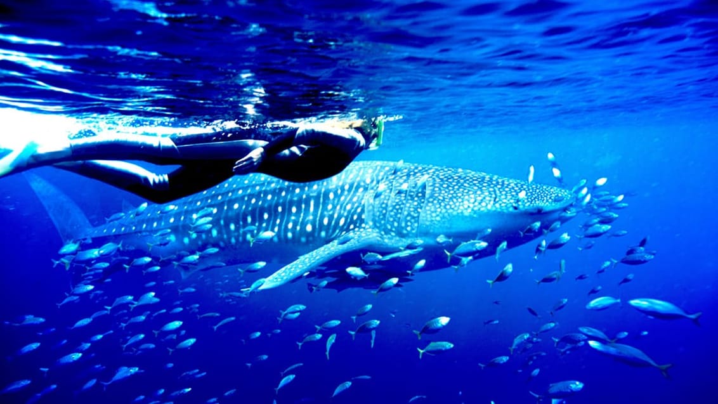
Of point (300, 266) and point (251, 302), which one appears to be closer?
point (300, 266)

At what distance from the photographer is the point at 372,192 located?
27.2ft

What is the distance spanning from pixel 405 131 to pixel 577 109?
9498mm

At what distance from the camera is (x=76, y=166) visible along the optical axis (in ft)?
14.7

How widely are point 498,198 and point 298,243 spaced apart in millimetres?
3976

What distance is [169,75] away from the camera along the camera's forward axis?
7785 millimetres

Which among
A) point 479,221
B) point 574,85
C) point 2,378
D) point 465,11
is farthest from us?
point 2,378

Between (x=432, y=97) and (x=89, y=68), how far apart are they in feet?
33.5

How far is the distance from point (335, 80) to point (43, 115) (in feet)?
23.1

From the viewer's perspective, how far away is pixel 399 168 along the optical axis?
8914mm

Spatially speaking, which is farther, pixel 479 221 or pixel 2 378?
pixel 2 378

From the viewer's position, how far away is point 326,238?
8.30 meters

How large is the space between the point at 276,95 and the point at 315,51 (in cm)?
252

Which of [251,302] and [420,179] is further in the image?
[251,302]

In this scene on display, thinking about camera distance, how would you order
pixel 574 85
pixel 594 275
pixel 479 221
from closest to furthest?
pixel 479 221 < pixel 574 85 < pixel 594 275

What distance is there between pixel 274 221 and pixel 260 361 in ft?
37.7

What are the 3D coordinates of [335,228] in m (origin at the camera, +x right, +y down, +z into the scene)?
(-0.47, 0.51, 8.23)

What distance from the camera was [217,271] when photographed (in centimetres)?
2375

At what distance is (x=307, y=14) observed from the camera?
573 centimetres

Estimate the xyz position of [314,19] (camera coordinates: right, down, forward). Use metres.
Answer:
(-0.62, -2.58, 5.91)

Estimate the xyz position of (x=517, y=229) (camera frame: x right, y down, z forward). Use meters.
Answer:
(2.92, 0.50, 7.72)

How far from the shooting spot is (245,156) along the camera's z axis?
4605 mm

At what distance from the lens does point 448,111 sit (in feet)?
61.4
